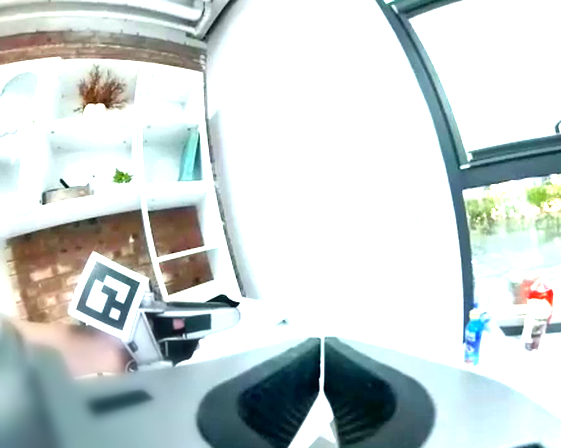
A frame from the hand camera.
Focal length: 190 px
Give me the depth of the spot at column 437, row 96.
Looks like 49.6 centimetres.
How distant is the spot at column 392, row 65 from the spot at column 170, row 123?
Estimated: 88.3 centimetres.
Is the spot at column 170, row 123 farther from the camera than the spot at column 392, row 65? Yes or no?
Yes.
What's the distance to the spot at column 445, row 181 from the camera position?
I'd estimate 35.0 centimetres.
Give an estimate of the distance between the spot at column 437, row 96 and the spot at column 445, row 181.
Estimated: 44.0 centimetres.
